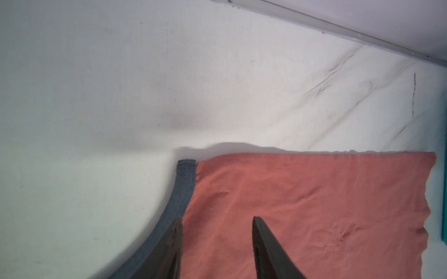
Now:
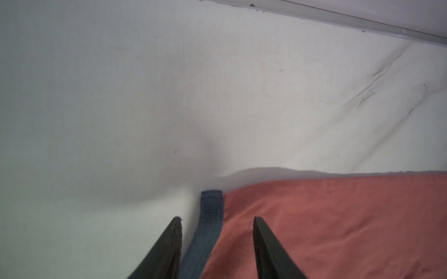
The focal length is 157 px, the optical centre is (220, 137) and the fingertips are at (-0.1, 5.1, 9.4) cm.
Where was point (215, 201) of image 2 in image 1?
[188, 167]
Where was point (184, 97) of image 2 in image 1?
[167, 78]
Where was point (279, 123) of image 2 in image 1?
[248, 106]
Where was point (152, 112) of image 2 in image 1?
[138, 89]
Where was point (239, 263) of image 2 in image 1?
[209, 218]
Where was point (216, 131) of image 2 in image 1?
[194, 109]
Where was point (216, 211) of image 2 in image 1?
[189, 174]
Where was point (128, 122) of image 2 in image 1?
[117, 97]
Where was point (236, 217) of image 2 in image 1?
[207, 180]
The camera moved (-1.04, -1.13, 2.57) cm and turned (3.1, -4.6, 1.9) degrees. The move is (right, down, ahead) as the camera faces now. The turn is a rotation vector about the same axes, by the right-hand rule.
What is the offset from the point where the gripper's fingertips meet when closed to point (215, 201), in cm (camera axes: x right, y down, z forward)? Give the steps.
Same point in image 1: (188, 167)
Lens distortion: small
Corrected for the turn = (188, 167) rotated by (-3.1, 4.6, -1.9) degrees = (202, 176)
Disparity in y = 176 - 201 = -25 px
Pixels from centre = 176 - 137 = 39 px
Depth = (focal length * move down - pixels from centre * move ahead) / disparity = (157 * (-1.13) - 39 * 2.57) / (-25) = (-177.41 - 100.23) / (-25) = -277.64 / (-25) = 11.1 cm
Right of the camera ~ -0.4 cm
Down from the camera ~ 4.2 cm
Offset = (right, down, depth) - fingertips = (-0.4, 4.2, 11.1) - (-0.1, 5.1, 9.4) = (-0.3, -0.9, 1.7) cm
Would closing now pinch that exact spot? no
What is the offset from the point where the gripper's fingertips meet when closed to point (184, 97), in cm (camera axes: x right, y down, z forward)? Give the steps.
Same point in image 1: (167, 78)
Lens distortion: small
Corrected for the turn = (167, 78) rotated by (-3.1, 4.6, -1.9) degrees = (180, 90)
Disparity in y = 90 - 97 = -7 px, too small to triangulate
Depth by eye ~ 12.0 cm
Right of the camera ~ -2.7 cm
Down from the camera ~ -2.9 cm
Offset = (right, down, depth) - fingertips = (-2.7, -2.9, 12.0) - (-0.1, 5.1, 9.4) = (-2.6, -8.0, 2.6) cm
Would closing now pinch that exact spot? no
